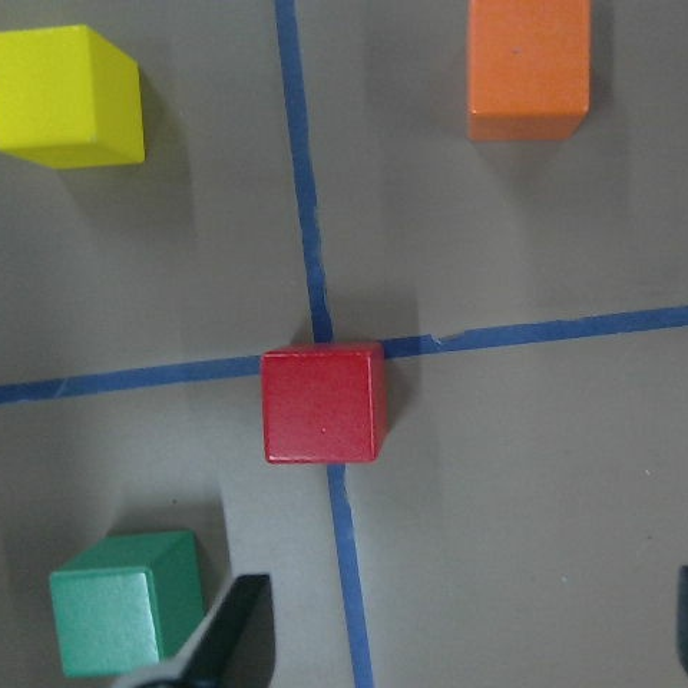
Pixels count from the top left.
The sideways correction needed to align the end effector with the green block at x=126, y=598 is 144 mm left.
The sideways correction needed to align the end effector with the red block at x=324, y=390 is 54 mm left.
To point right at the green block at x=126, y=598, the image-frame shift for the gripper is down.
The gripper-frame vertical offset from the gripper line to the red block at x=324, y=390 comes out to 27 mm up.
